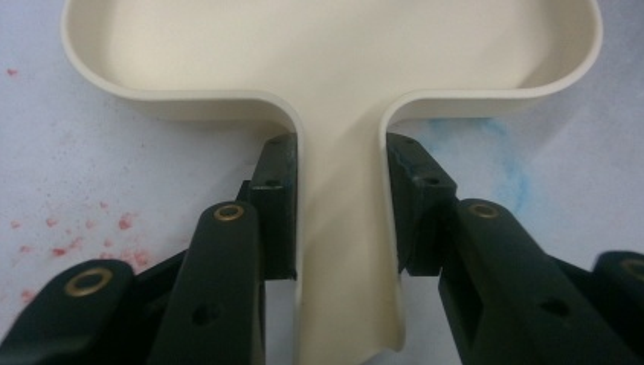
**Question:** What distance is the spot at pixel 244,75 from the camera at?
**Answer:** 0.110 m

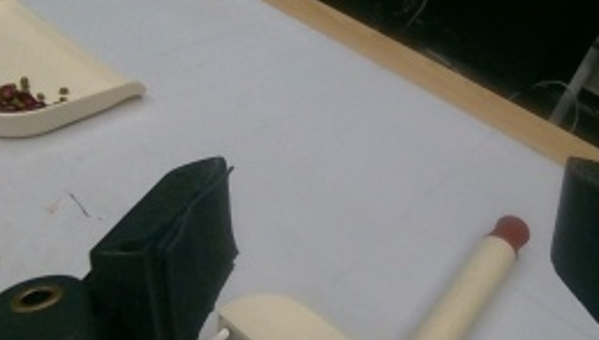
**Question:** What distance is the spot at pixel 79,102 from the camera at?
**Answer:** 0.332 m

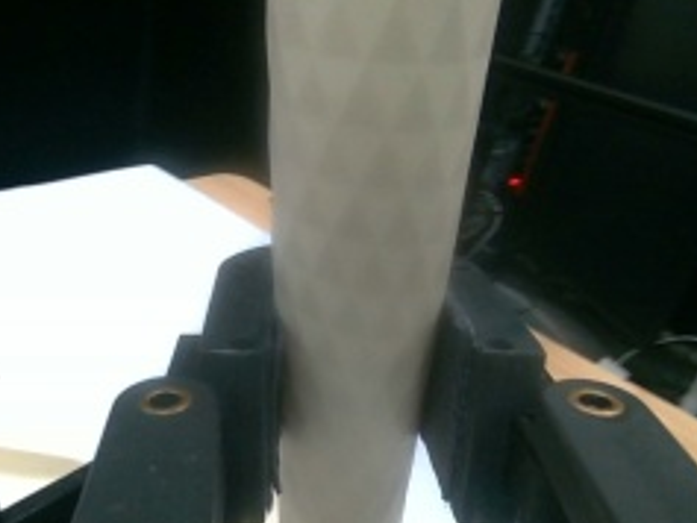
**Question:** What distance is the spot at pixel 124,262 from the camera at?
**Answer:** 0.393 m

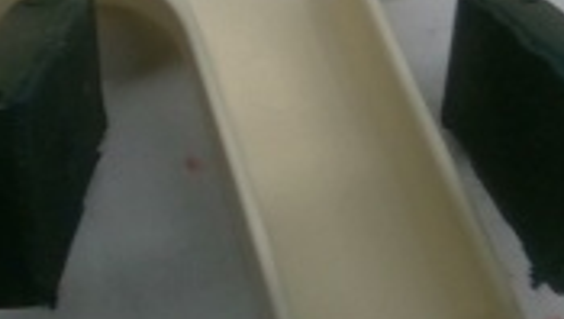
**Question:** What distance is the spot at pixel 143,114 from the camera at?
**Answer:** 0.103 m

